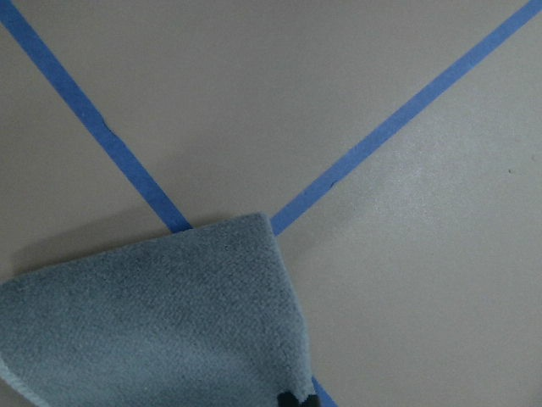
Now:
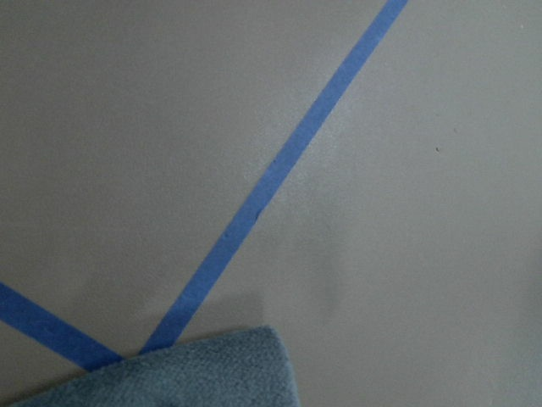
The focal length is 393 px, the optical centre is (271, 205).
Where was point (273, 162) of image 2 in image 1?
[354, 148]
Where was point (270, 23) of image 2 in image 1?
[376, 42]
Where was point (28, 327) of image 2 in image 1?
[163, 215]
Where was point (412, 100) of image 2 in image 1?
[492, 123]
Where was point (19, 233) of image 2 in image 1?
[173, 154]
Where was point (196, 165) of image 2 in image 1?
[294, 137]
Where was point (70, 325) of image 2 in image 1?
[188, 222]
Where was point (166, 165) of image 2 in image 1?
[274, 132]
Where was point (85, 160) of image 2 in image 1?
[222, 117]
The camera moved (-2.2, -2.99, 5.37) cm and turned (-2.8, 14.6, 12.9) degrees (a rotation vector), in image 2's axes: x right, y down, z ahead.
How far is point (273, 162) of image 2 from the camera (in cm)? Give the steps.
Same point in image 1: (354, 148)
Lens distortion: small
With the camera's turn undone = (354, 148) rotated by (2.8, -14.6, -12.9) degrees = (237, 124)
Shift in y = 124 − 162 = -38 px
Pixels from centre = 124 − 205 = -81 px
Depth = (focal length × move down − pixels from centre × move ahead) / shift = (393 × (-2.99) − (-81) × 5.37) / (-38) = (-1175.07 − (-434.97)) / (-38) = -740.1 / (-38) = 19.5 cm
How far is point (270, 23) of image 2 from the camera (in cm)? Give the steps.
Same point in image 1: (376, 42)
Lens distortion: small
With the camera's turn undone = (376, 42) rotated by (2.8, -14.6, -12.9) degrees = (235, 15)
Shift in x = 235 − 270 = -35 px
Pixels from centre = 235 − 271 = -36 px
Depth = (focal length × move right − pixels from centre × move ahead) / shift = (393 × (-2.2) − (-36) × 5.37) / (-35) = (-864.6 − (-193.32)) / (-35) = -671.28 / (-35) = 19.2 cm
